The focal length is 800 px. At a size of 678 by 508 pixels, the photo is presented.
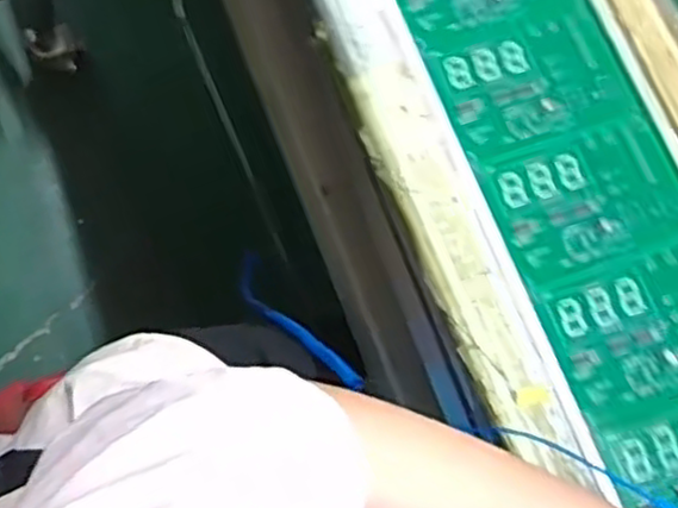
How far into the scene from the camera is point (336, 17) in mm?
471

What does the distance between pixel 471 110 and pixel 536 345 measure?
139 mm

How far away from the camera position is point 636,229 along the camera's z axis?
0.505 m

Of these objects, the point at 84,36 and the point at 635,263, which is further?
the point at 84,36

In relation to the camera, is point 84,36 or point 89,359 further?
point 84,36

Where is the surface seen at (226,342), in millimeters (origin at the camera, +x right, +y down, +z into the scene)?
(-81, 61, 565)

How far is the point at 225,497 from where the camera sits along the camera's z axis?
0.272m

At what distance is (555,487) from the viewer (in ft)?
1.283

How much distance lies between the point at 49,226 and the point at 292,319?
2.041ft

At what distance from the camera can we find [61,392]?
0.504 metres

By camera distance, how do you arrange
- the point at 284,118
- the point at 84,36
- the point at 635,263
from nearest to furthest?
the point at 635,263 < the point at 284,118 < the point at 84,36

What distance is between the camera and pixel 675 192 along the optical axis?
0.514 meters

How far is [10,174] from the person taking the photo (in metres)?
1.092

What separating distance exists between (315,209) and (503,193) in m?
0.144

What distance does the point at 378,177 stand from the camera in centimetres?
46.6

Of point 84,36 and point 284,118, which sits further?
point 84,36

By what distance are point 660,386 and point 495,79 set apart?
7.55 inches

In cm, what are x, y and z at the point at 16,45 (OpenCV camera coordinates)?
(-49.2, -31.8, 113.2)

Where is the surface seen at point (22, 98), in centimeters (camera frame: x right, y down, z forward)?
(-47.9, -23.5, 113.1)

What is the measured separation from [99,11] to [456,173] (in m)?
0.783

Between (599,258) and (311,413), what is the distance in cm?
22.3

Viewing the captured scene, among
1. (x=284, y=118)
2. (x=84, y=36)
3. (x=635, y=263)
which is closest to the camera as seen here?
(x=635, y=263)

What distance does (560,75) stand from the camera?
51.3 centimetres
